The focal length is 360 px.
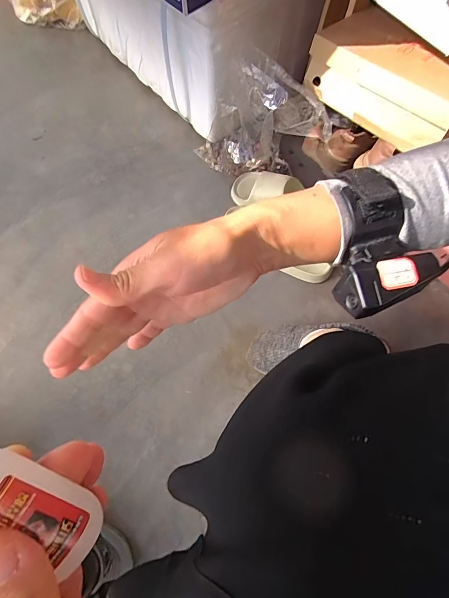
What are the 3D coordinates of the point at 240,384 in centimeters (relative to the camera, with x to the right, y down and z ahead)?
(2.8, 15.6, 68.2)

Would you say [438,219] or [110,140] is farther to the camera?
[110,140]

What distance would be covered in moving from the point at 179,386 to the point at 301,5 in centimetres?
75.3

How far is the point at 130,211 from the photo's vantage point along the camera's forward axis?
2.517ft

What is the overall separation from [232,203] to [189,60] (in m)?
0.292

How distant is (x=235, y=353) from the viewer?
70.7 cm

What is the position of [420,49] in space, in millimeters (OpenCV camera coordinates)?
(299, -383, 521)

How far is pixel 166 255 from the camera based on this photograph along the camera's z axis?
8.11 inches

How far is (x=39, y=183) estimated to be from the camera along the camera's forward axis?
0.777 meters

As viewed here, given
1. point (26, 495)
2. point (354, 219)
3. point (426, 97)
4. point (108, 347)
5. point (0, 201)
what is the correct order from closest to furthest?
point (26, 495) < point (354, 219) < point (108, 347) < point (426, 97) < point (0, 201)

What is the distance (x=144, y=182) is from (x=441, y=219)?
0.677 m

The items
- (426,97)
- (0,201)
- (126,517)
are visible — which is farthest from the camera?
(0,201)

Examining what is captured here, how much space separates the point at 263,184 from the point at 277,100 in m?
0.184

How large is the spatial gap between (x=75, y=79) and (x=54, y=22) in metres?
0.248

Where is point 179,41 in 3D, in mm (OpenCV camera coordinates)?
(-84, -475, 621)

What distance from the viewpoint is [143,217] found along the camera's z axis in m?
0.765

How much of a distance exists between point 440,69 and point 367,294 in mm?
481

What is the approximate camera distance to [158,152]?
0.834 m

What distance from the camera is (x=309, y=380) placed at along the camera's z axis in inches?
10.86

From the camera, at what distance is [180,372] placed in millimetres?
697

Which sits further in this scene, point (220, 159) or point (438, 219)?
point (220, 159)

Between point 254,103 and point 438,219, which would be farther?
point 254,103

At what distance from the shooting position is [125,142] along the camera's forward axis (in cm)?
83.2
